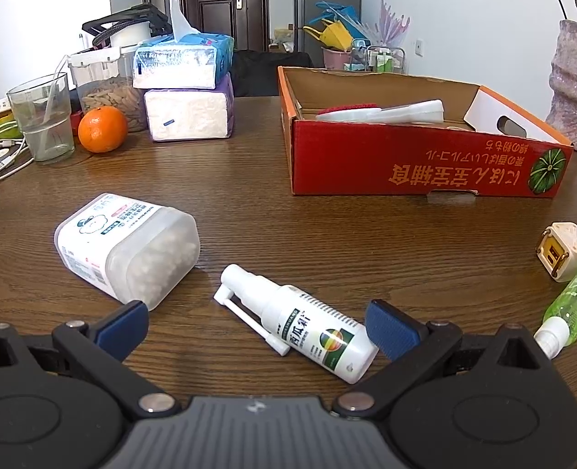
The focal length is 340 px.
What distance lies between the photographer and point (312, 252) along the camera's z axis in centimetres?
24.4

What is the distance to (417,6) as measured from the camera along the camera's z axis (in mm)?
1493

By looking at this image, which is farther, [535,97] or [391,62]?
[391,62]

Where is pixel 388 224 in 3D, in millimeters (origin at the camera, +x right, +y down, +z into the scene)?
(82, -8, 272)

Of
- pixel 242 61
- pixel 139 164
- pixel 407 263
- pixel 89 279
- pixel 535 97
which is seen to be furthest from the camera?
pixel 242 61

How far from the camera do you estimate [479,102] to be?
44.9 centimetres

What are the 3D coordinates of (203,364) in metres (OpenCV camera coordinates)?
(-0.044, 0.070, 0.169)

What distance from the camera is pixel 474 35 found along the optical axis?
3.555 feet

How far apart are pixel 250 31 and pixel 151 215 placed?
4.58 meters

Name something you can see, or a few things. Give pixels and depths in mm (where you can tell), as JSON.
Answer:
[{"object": "white spray bottle", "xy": [305, 326], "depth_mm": 162}, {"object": "glass", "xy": [43, 120]}, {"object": "wooden table", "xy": [260, 198], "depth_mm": 296}, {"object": "red cardboard box", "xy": [420, 161], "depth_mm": 280}, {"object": "nut jar", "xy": [109, 93], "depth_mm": 382}]

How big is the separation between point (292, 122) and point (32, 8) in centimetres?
296.0

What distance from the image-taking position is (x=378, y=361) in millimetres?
174

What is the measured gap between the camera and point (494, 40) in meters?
0.97

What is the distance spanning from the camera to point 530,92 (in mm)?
850

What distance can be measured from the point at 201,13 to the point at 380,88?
4.37 m

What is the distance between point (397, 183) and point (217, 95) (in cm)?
22.2

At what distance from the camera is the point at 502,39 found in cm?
92.2

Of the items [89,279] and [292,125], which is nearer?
[89,279]
